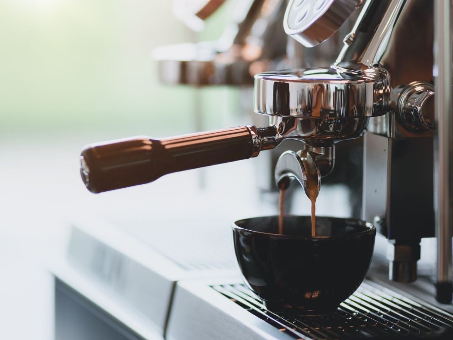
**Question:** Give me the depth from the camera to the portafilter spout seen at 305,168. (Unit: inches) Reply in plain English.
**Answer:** The camera sees the portafilter spout seen at 305,168 at a depth of 25.0 in.

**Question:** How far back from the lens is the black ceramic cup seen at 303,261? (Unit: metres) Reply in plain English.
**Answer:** The z-distance from the camera to the black ceramic cup seen at 303,261 is 0.619 m.

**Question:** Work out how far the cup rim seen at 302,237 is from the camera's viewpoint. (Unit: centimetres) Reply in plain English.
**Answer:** In this image, the depth of the cup rim seen at 302,237 is roughly 61.8 cm.

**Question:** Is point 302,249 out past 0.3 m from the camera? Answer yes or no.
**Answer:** Yes.

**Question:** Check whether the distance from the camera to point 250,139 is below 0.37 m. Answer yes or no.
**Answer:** No.

